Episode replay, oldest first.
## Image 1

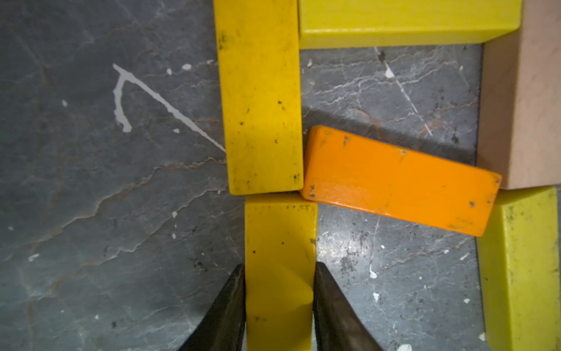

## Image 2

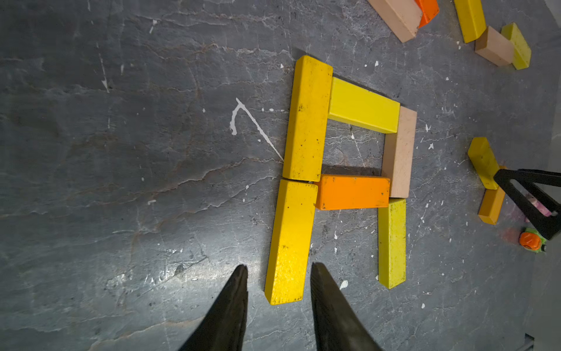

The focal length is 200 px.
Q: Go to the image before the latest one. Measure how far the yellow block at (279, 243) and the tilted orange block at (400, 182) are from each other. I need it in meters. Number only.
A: 0.055
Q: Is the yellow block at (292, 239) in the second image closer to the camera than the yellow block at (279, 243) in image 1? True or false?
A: false
